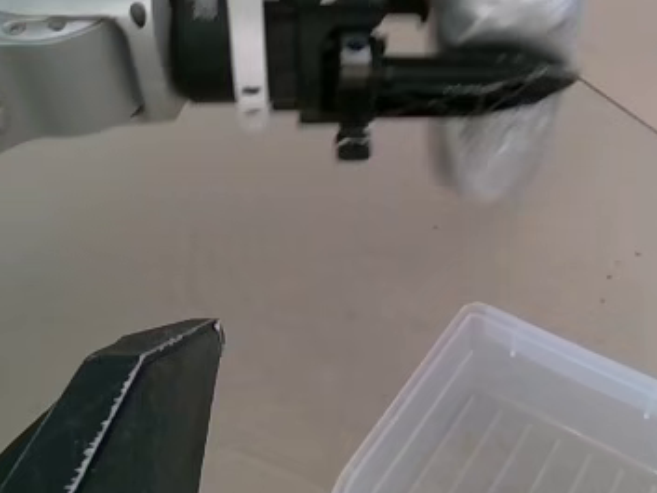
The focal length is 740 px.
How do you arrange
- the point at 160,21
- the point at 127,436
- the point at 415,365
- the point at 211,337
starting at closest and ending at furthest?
the point at 127,436, the point at 211,337, the point at 160,21, the point at 415,365

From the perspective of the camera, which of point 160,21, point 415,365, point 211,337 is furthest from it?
point 415,365

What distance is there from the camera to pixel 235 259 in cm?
36.0

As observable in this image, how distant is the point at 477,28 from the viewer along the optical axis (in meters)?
0.244

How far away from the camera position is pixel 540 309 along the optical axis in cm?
32.4

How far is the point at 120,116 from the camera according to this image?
9.63 inches

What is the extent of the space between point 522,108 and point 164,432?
0.216 metres

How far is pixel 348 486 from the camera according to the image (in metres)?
0.260

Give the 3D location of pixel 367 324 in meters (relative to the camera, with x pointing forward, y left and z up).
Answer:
(0.328, -0.018, -0.035)

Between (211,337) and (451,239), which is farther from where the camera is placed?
(451,239)

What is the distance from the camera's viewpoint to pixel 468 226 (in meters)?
0.360

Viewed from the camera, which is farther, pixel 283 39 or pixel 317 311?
pixel 317 311

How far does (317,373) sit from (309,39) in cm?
14.5

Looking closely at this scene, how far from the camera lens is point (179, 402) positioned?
0.279ft

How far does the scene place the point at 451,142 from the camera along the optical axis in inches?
11.14

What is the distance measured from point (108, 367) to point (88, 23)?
0.170 meters

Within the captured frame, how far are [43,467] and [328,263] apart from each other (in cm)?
29.1

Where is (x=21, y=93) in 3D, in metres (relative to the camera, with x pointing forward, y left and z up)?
(0.229, 0.091, 0.045)

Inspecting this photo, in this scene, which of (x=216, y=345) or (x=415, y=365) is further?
(x=415, y=365)

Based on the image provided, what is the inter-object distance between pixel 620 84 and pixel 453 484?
27.3cm

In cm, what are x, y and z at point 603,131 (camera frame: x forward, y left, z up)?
(40.0, -15.3, 6.4)

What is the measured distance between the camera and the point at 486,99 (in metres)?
0.249

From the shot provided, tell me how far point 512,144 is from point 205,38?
0.404ft
